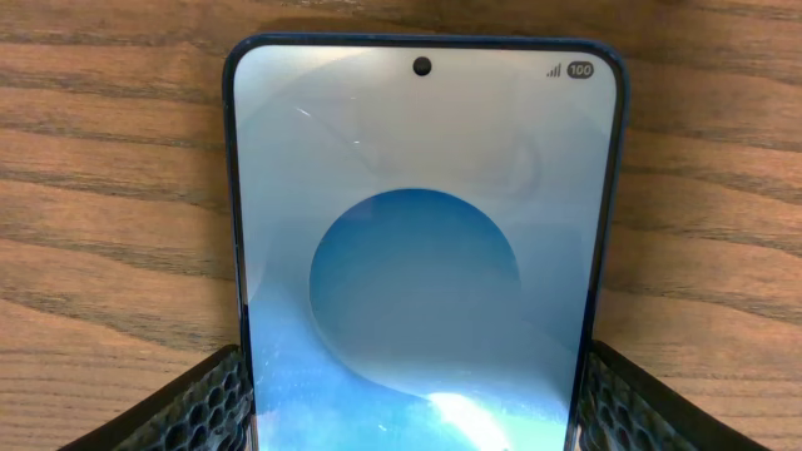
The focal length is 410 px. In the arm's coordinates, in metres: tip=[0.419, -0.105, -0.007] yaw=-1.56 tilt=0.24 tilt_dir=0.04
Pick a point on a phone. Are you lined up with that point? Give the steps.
Phone: pixel (424, 144)
Going straight down, the gripper lands at: (400, 369)
Error right in the image ≈ 0.005 m
Error up in the image ≈ 0.052 m
Image right, in the arm's axes = (cos(yaw), sin(yaw)) = (cos(-1.56), sin(-1.56)) = (0.011, -1.000)
Image up, in the arm's axes = (-sin(yaw), cos(yaw)) = (1.000, 0.011)
Move = error right × image right + error up × image up = 0.005 × (0.011, -1.000) + 0.052 × (1.000, 0.011) = (0.052, -0.004) m
New position = tip + move = (0.419, -0.105) + (0.052, -0.004) = (0.471, -0.109) m
Length of the move = √(0.052² + (-0.004)²) = 0.052 m
Lined up (within 0.02 m)? 0.052 ≥ 0.02, so no
